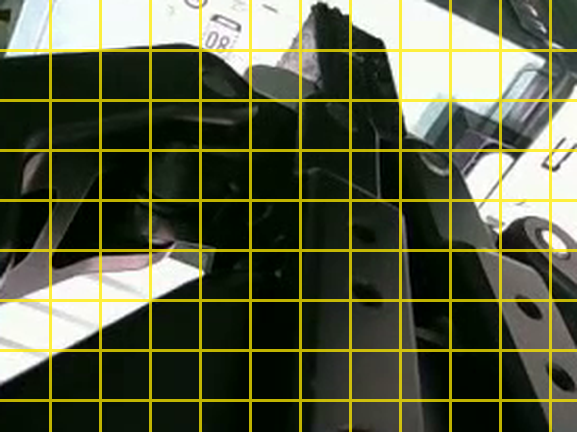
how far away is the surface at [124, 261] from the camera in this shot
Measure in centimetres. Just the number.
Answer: 12
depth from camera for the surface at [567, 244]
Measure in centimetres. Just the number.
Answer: 12
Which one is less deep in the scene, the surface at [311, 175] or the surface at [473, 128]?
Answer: surface at [311, 175]
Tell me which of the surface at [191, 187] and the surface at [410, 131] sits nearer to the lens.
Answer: surface at [191, 187]
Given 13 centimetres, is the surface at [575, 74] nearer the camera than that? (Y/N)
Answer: N.
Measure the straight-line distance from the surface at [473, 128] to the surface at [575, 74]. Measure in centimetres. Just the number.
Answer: 3
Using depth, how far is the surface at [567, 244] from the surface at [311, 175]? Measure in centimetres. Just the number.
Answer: 4
